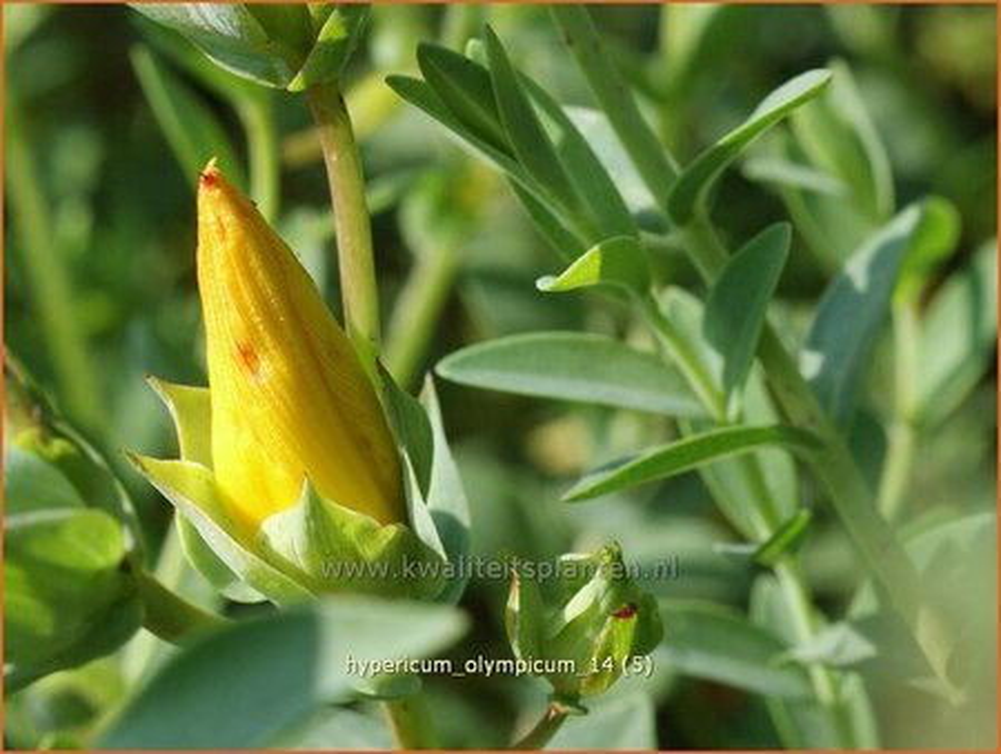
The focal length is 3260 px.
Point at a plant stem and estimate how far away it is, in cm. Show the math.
Location: (775, 361)
Edge pixels: (561, 7), (955, 695)
Apparent span = √((955 − 561)² + (695 − 7)²) = 793 px
True span ≈ 4.7 cm
Distance from the camera = focal length × true span / apparent span = 3260 × 4.7 / 793 = 19.3 cm
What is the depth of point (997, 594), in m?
0.205
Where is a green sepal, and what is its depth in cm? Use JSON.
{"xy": [350, 550], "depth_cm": 17.1}
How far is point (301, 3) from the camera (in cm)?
17.6
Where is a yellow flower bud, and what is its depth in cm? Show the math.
Location: (283, 377)
Edge pixels: (207, 167), (345, 506)
Apparent span = √((345 − 207)² + (506 − 167)²) = 366 px
True span ≈ 1.9 cm
Distance from the camera = focal length × true span / apparent span = 3260 × 1.9 / 366 = 16.9 cm
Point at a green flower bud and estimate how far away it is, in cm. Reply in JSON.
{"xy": [583, 623], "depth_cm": 17.4}
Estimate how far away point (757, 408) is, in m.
0.211
